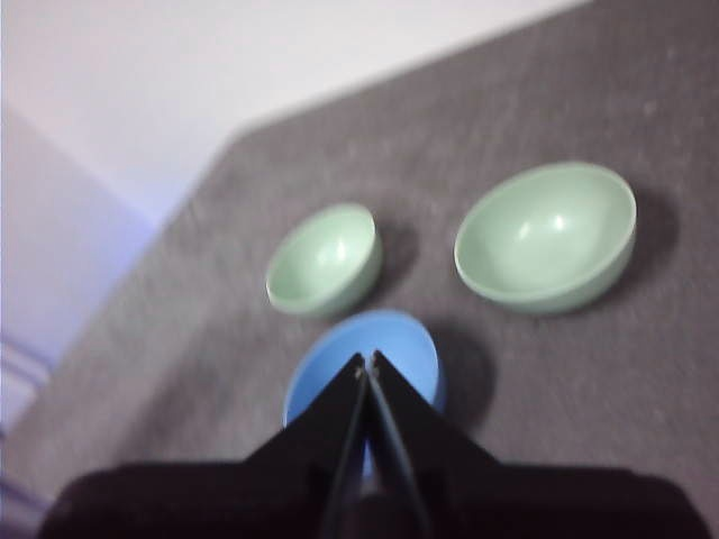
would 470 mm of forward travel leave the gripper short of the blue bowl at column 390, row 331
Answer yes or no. No.
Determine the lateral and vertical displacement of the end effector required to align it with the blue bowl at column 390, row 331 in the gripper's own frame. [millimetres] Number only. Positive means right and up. (19, -131)
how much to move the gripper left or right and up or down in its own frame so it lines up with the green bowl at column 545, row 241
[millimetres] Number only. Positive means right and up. (156, -68)
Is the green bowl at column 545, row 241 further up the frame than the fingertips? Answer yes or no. Yes.
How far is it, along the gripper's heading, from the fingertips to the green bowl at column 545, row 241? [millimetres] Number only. 308
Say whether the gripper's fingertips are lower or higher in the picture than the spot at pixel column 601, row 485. Higher.
